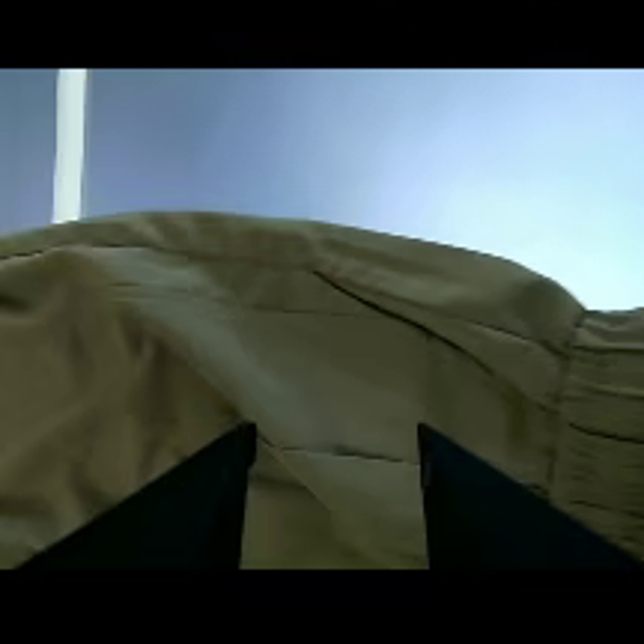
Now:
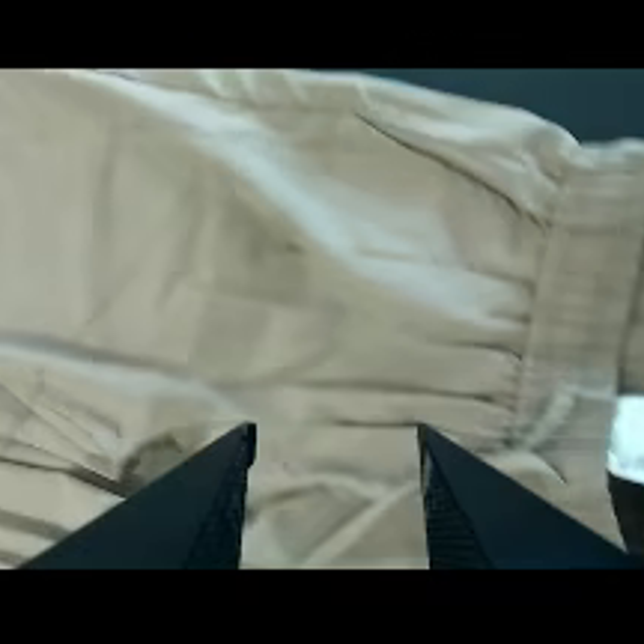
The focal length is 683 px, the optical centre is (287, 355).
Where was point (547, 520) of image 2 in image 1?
on the gripper
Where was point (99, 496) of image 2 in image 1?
out of view
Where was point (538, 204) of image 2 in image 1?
[531, 401]
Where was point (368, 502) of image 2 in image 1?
out of view
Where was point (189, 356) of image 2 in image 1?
hidden
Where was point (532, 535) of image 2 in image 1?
on the gripper
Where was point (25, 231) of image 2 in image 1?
out of view
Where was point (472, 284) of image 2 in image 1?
hidden
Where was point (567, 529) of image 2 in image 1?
on the gripper
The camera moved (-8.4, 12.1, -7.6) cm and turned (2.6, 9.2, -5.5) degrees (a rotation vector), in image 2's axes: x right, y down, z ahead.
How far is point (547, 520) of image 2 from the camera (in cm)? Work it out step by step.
Match in image 1: it moves with the camera, so can't triangulate
Depth ≈ 11.4 cm
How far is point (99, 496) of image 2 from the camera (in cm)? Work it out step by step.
Match in image 1: out of view, so can't triangulate
Depth ≈ 47.7 cm
